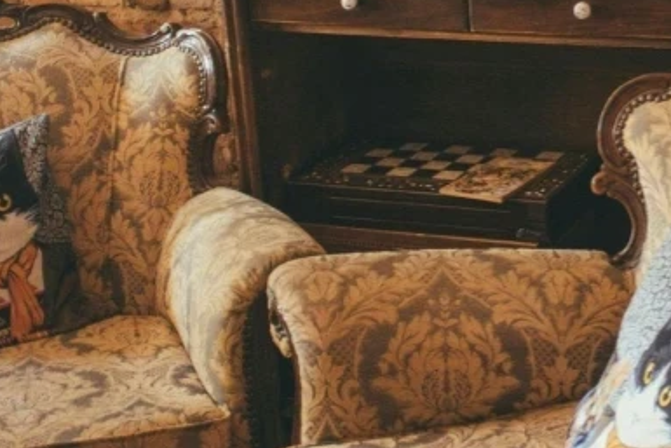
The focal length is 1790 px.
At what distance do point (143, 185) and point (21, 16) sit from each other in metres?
0.41

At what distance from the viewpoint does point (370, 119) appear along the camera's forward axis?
12.2ft

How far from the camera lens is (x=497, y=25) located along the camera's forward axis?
309 centimetres

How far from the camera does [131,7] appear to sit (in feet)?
13.1

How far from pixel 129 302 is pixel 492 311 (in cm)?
83

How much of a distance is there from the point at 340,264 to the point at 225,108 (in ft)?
2.13

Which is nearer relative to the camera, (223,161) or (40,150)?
(40,150)

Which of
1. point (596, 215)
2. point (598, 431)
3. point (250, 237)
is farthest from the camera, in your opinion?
point (596, 215)

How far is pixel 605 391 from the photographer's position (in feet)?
7.62

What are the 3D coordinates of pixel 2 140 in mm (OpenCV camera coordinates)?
(-556, -141, 3057)

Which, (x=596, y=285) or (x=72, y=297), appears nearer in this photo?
(x=596, y=285)

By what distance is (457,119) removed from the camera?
12.0ft

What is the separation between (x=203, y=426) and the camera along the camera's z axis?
272 centimetres

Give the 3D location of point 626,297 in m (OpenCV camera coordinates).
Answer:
(0.42, 0.11, 2.60)

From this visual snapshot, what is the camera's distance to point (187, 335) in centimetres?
294

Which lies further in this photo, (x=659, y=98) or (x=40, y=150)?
(x=40, y=150)

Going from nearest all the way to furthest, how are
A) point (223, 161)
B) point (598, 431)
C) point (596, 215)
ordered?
1. point (598, 431)
2. point (596, 215)
3. point (223, 161)

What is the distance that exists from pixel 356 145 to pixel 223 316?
0.99 metres

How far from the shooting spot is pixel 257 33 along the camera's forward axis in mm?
3369

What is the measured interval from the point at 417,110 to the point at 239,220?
869 mm

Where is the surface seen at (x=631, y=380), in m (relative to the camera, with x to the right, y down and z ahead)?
(0.37, 0.20, 2.24)

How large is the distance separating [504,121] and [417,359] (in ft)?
3.87

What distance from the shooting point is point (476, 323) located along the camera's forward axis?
254cm
